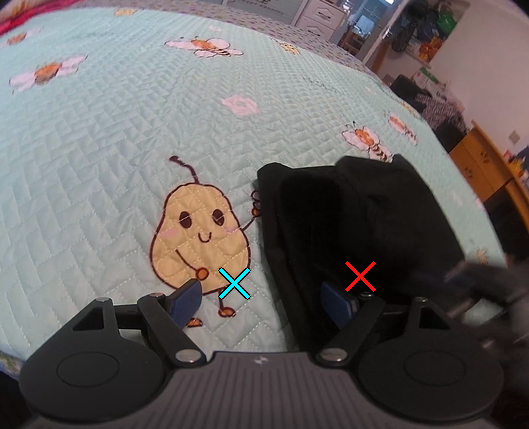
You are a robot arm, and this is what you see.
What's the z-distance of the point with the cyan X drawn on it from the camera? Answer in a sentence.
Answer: I'd say 16 cm.
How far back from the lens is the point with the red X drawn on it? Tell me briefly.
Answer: Approximately 18 cm.
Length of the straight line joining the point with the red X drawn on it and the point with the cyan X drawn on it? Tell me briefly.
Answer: Looks like 10 cm.
